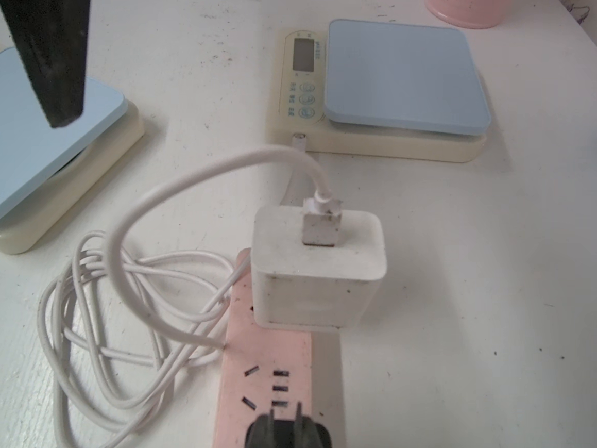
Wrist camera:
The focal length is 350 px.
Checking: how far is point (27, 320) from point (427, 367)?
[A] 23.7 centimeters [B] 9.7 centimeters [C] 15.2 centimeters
[A]

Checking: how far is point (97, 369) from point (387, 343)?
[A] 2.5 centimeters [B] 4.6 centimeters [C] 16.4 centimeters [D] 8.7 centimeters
[C]

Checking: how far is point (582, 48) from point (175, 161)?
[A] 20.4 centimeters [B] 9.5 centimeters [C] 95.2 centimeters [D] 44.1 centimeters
[D]

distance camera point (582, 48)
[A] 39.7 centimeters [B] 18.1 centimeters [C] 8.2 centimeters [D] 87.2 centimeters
[A]

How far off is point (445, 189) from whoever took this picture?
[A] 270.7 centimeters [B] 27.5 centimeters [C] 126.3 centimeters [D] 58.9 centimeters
[B]

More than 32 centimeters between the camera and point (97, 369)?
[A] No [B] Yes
[A]

